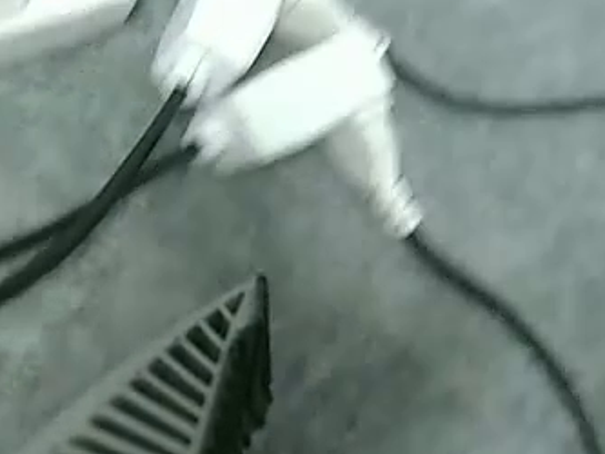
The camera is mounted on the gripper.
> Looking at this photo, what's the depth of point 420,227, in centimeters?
24.8
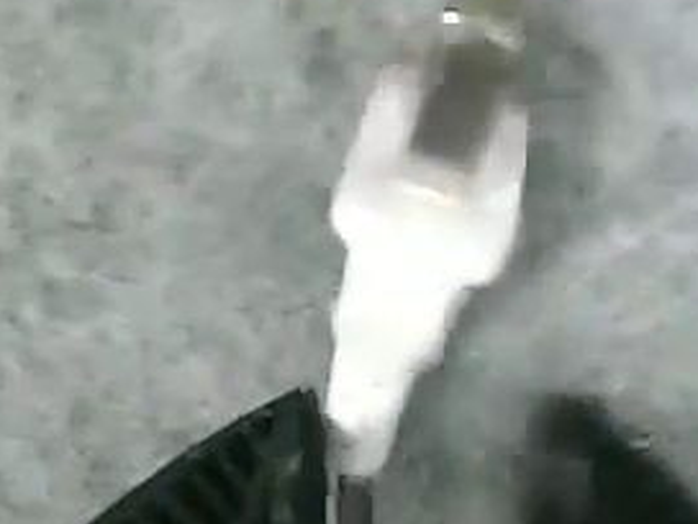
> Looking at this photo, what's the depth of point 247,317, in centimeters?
12.2
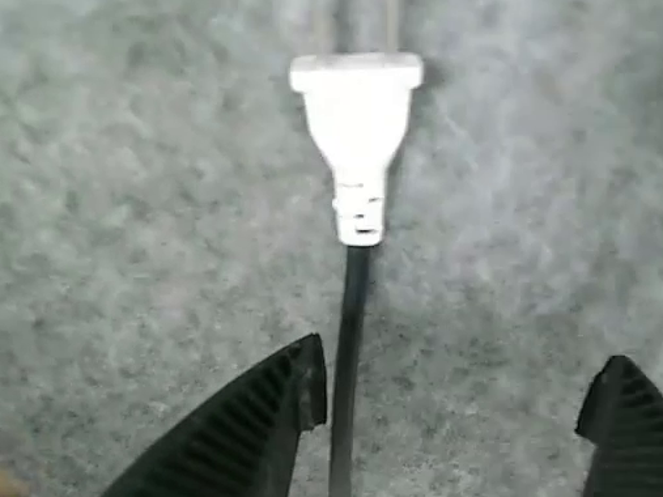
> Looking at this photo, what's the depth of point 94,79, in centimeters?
11.8
